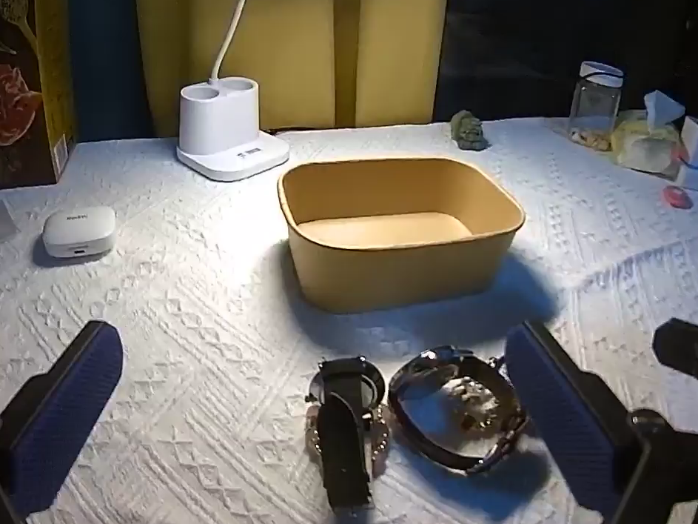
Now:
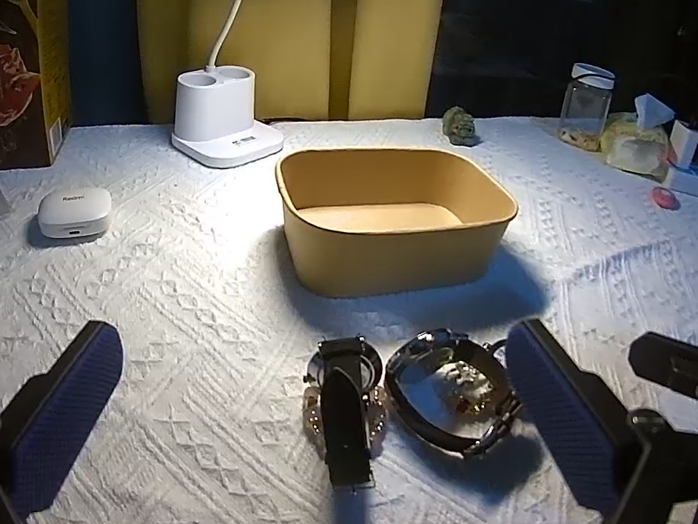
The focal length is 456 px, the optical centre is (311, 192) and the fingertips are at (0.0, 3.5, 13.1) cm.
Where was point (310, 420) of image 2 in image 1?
[312, 440]
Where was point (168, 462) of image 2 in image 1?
[171, 483]
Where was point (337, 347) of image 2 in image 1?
[338, 368]
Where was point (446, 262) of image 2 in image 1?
[453, 274]
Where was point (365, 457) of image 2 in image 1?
[363, 481]
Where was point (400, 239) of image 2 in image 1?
[404, 253]
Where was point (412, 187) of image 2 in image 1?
[419, 197]
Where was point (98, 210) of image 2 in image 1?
[103, 228]
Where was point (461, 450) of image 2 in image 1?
[465, 469]
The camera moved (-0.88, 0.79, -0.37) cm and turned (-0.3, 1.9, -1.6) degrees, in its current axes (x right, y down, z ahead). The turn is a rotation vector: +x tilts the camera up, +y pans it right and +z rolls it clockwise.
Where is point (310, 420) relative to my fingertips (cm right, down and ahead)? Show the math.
Match in image 1: (312, 440)
Lens distortion: large, but it mostly cancels out here
Without the rotation = (312, 440) rotated by (0.3, -1.9, 1.6) degrees = (290, 437)
Parallax in x = 290 - 310 = -20 px
Pixels from centre = 290 - 311 = -21 px
Depth = (focal length * move right - pixels from centre * move ahead) / parallax = (456 * (-0.88) - (-21) * (-0.37)) / (-20) = (-401.28 - 7.77) / (-20) = -409.05 / (-20) = 20.5 cm
Right of the camera ≈ -0.1 cm
Down from the camera ≈ 11.3 cm
From the fingertips = (right, down, depth) - fingertips = (-0.1, 11.3, 20.5) - (0.0, 3.5, 13.1) = (-0.1, 7.8, 7.4) cm
If I closed now, would that point be between the fingertips? no
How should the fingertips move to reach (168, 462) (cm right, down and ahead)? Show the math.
Match in image 1: (171, 483)
Lens distortion: too large to triangulate
Depth by eye ≈ 17.3 cm
Right of the camera ≈ -6.5 cm
Down from the camera ≈ 12.2 cm
From the fingertips = (right, down, depth) - fingertips = (-6.5, 12.2, 17.3) - (0.0, 3.5, 13.1) = (-6.5, 8.7, 4.2) cm
If I closed now, would that point be between the fingertips? no
